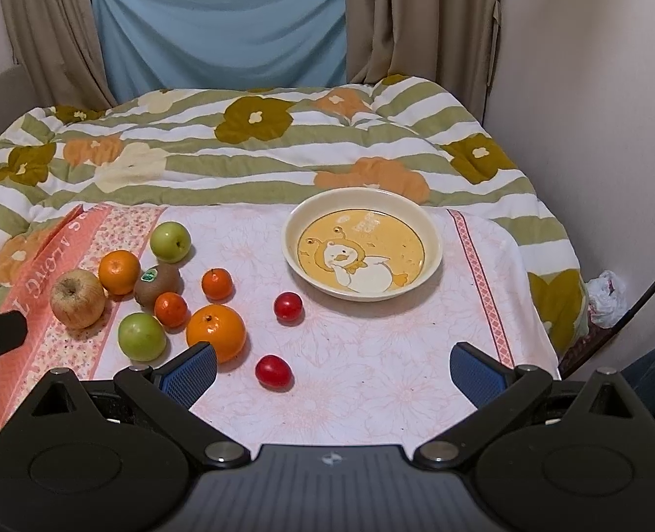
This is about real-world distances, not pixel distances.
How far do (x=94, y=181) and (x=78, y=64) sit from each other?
2.611ft

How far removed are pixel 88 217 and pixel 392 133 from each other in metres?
0.823

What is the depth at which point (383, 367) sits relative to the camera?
1.199 feet

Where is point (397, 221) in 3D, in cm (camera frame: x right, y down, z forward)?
(9.9, -6.4, 51.4)

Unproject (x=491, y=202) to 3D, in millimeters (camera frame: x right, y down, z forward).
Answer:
(401, -156, 827)

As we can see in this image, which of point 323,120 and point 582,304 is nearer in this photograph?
point 582,304

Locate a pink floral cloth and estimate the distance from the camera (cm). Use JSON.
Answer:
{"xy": [374, 374], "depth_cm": 36.0}

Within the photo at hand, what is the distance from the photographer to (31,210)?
84.9cm

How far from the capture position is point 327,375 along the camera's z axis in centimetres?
36.0

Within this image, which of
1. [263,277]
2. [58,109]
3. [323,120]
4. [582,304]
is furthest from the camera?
[58,109]

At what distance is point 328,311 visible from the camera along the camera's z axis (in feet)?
1.366

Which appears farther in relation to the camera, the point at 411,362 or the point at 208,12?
the point at 208,12

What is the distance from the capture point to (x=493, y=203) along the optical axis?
81.4 centimetres

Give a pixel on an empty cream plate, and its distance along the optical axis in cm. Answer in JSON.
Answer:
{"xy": [433, 247], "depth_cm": 45.2}

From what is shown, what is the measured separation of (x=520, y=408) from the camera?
0.225 ft

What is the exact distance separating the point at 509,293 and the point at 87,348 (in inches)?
20.83

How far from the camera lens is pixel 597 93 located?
0.741 m

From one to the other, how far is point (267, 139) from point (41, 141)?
0.939 meters

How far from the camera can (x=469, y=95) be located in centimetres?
142.9
